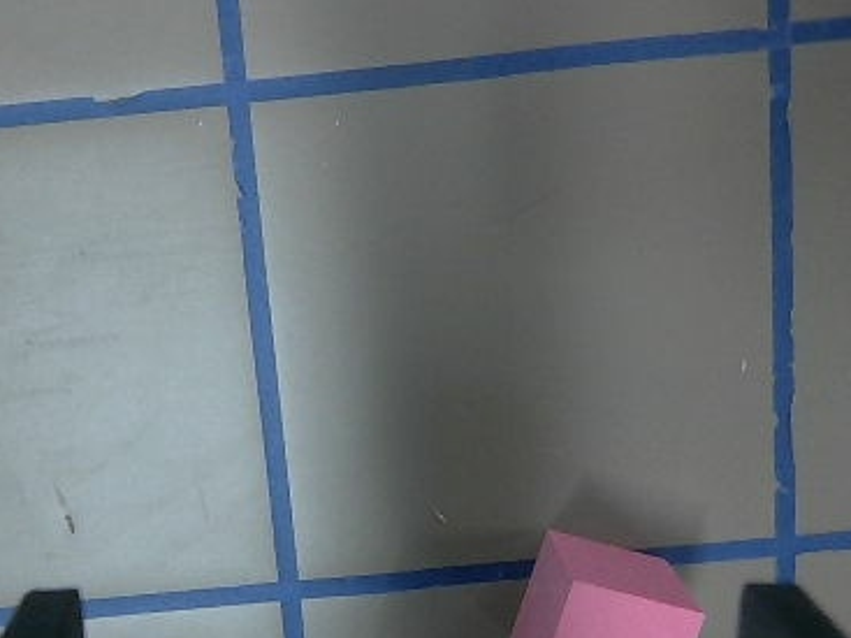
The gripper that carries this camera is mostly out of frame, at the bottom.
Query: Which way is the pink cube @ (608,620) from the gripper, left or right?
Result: Right.
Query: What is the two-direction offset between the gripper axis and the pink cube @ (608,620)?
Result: 99 millimetres to the right, 137 millimetres down.
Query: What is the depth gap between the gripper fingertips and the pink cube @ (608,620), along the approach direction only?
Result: Approx. 277 millimetres.
